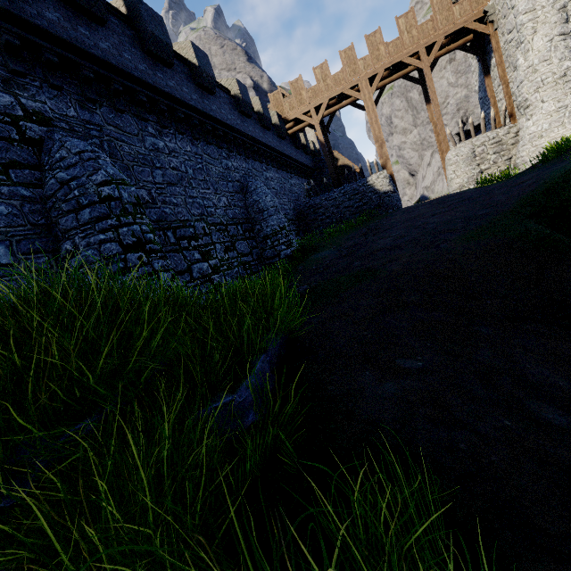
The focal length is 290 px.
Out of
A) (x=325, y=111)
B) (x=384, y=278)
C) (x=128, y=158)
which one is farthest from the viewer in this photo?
(x=325, y=111)

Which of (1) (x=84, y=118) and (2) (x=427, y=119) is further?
(2) (x=427, y=119)

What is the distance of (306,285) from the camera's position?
8102 millimetres

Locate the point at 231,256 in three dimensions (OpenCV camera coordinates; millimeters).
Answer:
(-2573, -1382, 13609)

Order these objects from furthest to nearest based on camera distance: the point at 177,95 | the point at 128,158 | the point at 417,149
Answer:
the point at 417,149 → the point at 177,95 → the point at 128,158

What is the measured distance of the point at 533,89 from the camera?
1533cm

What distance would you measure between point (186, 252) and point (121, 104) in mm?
5298

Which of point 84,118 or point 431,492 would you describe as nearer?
point 431,492

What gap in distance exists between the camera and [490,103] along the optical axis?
21.5 meters

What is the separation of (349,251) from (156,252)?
684cm

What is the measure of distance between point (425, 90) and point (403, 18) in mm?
4839

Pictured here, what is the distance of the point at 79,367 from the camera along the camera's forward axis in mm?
1792

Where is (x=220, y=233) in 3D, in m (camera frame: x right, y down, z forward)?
(-3.01, -2.43, 13.29)

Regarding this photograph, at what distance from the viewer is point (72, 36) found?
8227 millimetres

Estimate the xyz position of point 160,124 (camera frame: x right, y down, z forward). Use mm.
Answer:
(-4970, -6385, 11320)

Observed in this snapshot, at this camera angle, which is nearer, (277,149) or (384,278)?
(384,278)

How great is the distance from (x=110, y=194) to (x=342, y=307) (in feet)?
20.8

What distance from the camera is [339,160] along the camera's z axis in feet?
108

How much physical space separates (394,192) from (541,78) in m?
9.00

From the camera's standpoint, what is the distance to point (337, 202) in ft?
73.5

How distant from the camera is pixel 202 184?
13.0 meters

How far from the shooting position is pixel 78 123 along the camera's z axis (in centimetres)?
828

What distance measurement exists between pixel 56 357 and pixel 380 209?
73.0 ft
